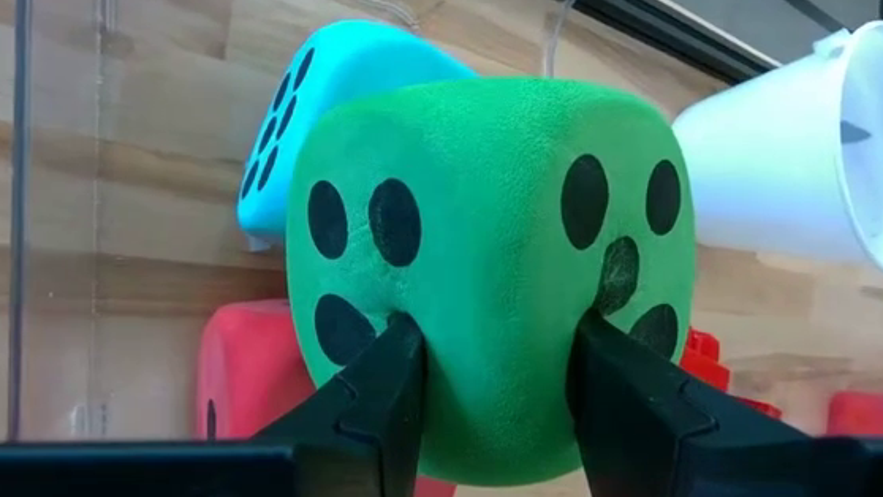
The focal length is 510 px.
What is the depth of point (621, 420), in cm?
7.5
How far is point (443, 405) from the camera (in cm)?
9.2
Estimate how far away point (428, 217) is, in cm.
9.1
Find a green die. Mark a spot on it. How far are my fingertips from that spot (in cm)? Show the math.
Where the fingertips would meet: pixel (496, 331), depth ≈ 11.0 cm
Green die: pixel (492, 219), depth ≈ 8.5 cm
Ahead = object depth - fingertip depth = 8.5 - 11.0 = -2.5 cm
Right of the fingertips ≈ -0.3 cm
Down from the fingertips ≈ -2.3 cm
Straight-line distance = √(ahead² + right² + down²) = √((-2.5)² + (-0.3)² + (-2.3)²) = 3.4 cm
